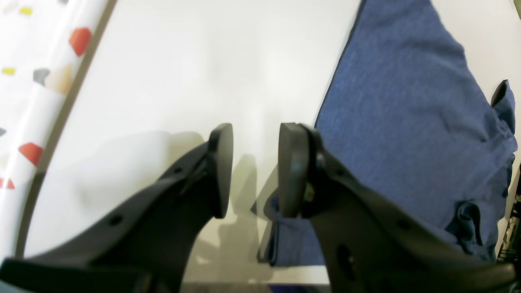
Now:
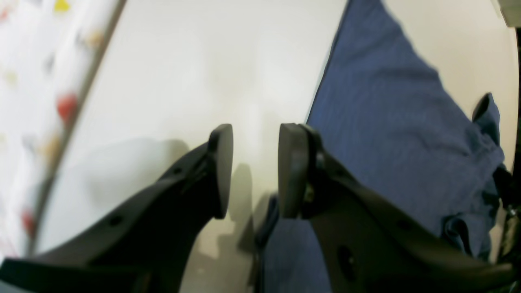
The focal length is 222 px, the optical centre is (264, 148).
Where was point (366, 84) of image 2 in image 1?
[387, 60]
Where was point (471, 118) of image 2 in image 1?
[490, 103]
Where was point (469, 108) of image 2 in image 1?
[488, 93]
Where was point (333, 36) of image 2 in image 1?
[354, 2]
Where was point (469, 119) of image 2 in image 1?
[489, 103]
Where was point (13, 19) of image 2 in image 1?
out of view
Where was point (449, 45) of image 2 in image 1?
[476, 24]
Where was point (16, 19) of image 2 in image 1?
out of view
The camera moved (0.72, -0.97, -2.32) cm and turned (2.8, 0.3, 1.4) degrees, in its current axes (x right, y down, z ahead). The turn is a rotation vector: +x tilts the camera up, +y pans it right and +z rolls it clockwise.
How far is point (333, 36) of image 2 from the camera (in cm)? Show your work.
Match in image 1: (354, 2)
Lens distortion: small
Without the rotation = (354, 2) rotated by (-2.8, -0.3, -1.4) degrees = (347, 15)
Parallax in y = 15 - 36 = -21 px
Pixels from centre = 15 - 148 = -133 px
Depth = (focal length * move down - pixels from centre * move ahead) / parallax = (222 * (-0.97) - (-133) * (-2.32)) / (-21) = (-215.34 - 308.56) / (-21) = -523.9 / (-21) = 24.9 cm
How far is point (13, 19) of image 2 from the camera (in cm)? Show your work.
Match in image 1: out of view, so can't triangulate
Estimated depth ~ 13.1 cm
